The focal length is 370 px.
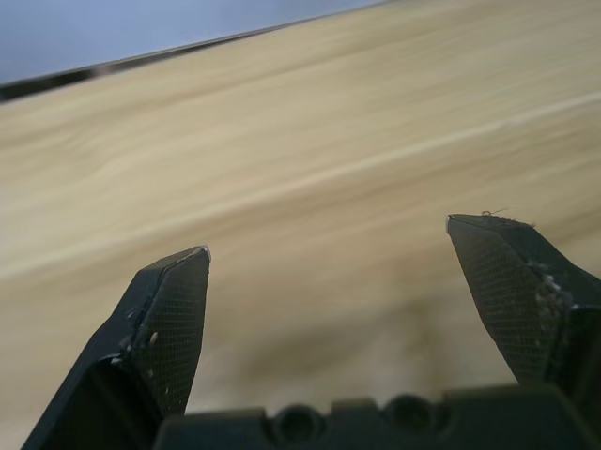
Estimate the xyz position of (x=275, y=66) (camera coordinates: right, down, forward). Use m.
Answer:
(-0.015, -0.094, 0.225)

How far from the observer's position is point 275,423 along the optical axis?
0.188 ft

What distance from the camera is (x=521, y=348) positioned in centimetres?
7.3

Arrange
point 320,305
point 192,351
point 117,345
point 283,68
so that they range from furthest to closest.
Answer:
1. point 283,68
2. point 320,305
3. point 192,351
4. point 117,345

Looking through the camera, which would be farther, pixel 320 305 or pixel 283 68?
pixel 283 68

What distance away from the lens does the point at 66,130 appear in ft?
0.702

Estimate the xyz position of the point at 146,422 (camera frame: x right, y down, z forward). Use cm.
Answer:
(-2.8, 3.7, 6.7)

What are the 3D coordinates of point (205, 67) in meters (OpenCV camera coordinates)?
(-0.059, -0.094, 0.229)

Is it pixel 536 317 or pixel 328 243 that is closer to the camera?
pixel 536 317

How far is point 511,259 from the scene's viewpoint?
0.240ft

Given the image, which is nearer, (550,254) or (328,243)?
(550,254)

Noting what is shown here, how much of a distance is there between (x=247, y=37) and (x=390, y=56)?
0.092 metres

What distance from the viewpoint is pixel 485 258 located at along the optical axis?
8.5 centimetres

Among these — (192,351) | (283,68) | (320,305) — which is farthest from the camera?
(283,68)

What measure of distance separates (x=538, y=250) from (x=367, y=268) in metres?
0.077

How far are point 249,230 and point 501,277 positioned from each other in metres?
0.105

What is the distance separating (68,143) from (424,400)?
22.6cm

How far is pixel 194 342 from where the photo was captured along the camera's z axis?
9.1 centimetres

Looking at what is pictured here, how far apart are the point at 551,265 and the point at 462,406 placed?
3.1 centimetres

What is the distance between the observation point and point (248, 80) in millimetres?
222

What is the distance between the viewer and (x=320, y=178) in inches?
6.88

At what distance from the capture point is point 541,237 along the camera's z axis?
75 mm

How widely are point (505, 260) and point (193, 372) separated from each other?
74 mm
